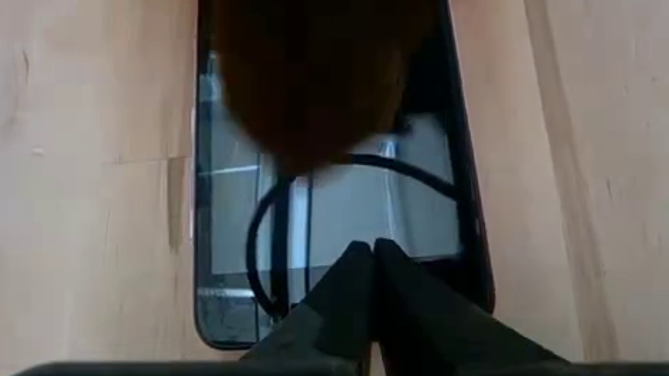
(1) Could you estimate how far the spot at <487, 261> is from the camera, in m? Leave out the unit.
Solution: 0.106
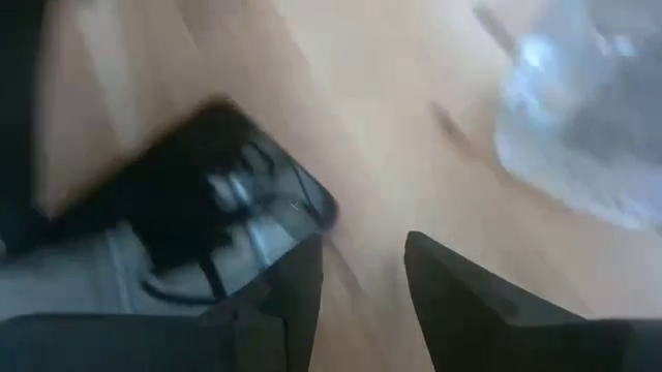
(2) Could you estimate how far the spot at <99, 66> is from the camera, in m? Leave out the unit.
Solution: 0.150
